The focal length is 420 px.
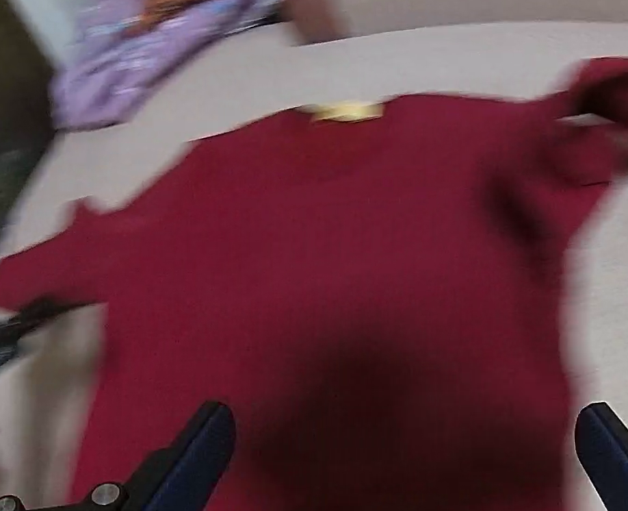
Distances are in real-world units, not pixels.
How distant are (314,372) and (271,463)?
0.195ft

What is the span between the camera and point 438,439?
190 mm

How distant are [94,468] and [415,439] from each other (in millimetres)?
242

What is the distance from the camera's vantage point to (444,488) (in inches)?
6.79

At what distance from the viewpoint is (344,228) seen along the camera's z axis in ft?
0.975

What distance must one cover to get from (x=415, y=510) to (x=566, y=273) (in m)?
0.158

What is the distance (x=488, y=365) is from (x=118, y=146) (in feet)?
1.881

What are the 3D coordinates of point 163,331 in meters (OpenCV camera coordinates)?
(-0.116, 0.055, 0.302)

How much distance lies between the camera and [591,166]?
0.220 m

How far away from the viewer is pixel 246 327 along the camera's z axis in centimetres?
27.9

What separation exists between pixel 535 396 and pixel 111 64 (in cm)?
74.9

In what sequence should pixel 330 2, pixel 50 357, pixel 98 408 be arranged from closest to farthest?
pixel 98 408 → pixel 50 357 → pixel 330 2

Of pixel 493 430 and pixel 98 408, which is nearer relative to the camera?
pixel 493 430

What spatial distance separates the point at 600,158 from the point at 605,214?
3.8 cm

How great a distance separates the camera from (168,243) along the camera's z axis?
1.139ft

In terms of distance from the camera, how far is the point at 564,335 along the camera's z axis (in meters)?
0.197

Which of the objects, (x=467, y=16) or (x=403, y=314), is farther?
(x=467, y=16)

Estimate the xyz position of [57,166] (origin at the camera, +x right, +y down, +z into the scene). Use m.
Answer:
(-0.480, -0.166, 0.661)

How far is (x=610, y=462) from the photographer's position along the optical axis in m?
0.072

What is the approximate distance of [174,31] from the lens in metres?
0.564

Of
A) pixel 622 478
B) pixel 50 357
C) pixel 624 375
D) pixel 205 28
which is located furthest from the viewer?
pixel 205 28

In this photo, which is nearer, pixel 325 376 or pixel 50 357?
pixel 325 376

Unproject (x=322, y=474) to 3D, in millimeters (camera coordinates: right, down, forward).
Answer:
(0, 115, 202)
